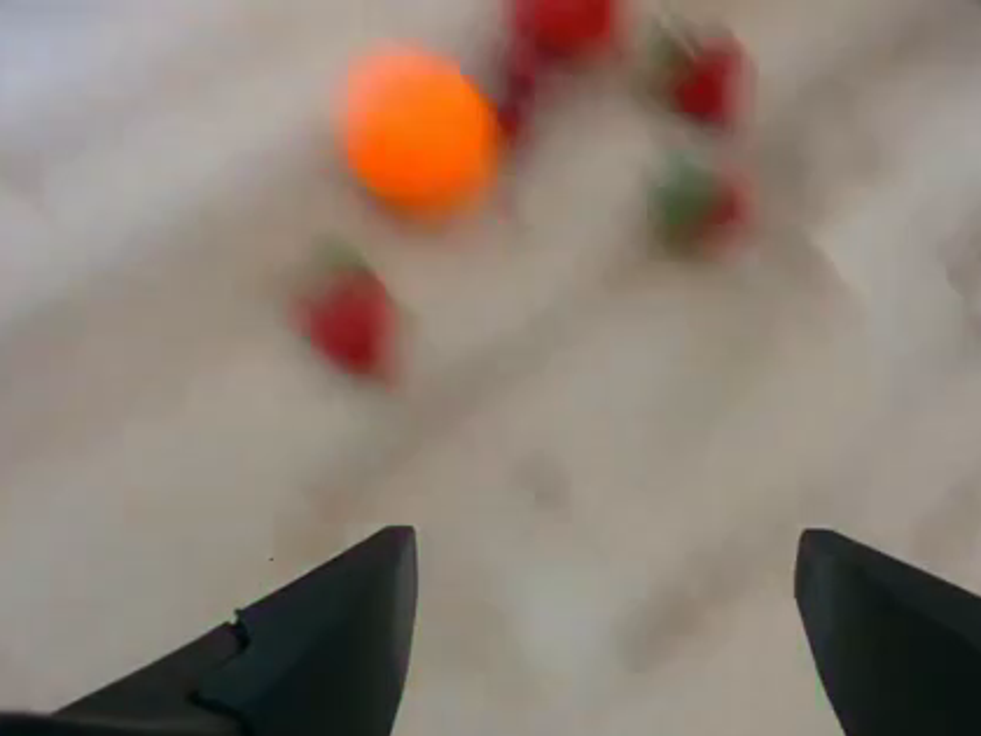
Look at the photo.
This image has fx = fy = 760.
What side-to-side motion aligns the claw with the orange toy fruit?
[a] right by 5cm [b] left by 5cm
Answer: [b]
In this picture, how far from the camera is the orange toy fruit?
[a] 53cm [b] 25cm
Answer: [b]
